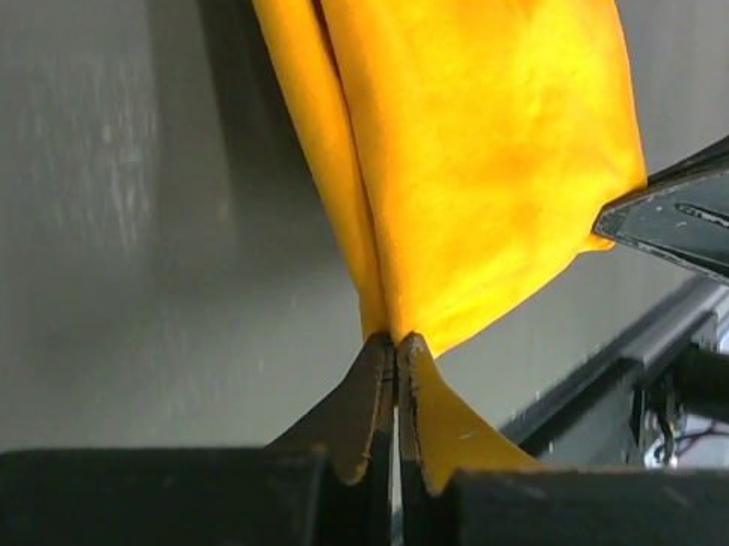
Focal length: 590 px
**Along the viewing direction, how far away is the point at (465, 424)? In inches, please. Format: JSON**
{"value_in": 3.4}

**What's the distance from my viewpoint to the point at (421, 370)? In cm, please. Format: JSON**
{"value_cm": 11.3}

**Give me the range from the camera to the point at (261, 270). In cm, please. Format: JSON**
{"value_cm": 18.5}

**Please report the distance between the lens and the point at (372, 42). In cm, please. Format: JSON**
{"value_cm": 13.8}

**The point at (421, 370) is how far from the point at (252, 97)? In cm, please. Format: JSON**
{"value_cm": 10.0}

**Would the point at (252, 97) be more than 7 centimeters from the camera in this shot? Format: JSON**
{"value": true}

